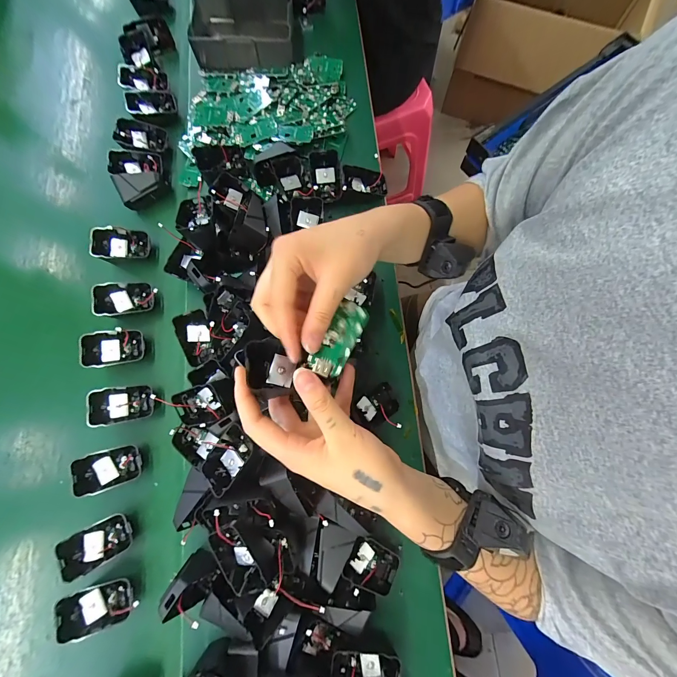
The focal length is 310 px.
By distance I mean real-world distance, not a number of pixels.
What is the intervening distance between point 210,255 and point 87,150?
326mm

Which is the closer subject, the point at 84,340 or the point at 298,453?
the point at 298,453

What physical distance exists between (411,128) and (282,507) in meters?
0.953

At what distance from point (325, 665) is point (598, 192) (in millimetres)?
472

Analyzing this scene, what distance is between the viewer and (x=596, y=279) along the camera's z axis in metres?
0.176

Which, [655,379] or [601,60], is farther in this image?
[601,60]

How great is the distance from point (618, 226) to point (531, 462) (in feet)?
0.515

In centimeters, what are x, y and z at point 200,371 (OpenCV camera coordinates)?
(-16.6, 4.0, 37.2)

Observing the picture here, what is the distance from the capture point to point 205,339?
15.81 inches

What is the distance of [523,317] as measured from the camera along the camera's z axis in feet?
0.726

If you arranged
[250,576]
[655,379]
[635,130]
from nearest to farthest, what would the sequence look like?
[655,379] < [635,130] < [250,576]

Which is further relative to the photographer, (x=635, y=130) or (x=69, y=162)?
(x=69, y=162)

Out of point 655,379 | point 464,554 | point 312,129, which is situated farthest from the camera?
point 312,129

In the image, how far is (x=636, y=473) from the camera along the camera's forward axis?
160 mm

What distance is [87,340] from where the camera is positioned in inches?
15.49

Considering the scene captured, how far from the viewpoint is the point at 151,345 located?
0.435 metres

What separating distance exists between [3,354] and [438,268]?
26.68 inches

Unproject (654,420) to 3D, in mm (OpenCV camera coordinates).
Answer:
(154, 40, 151)

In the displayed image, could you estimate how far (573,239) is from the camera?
195 mm

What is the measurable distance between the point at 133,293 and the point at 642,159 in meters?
0.519

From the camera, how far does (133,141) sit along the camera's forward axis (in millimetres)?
464

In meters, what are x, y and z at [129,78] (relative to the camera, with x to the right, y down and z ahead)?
(-0.335, -0.417, 0.495)

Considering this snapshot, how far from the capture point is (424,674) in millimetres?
339
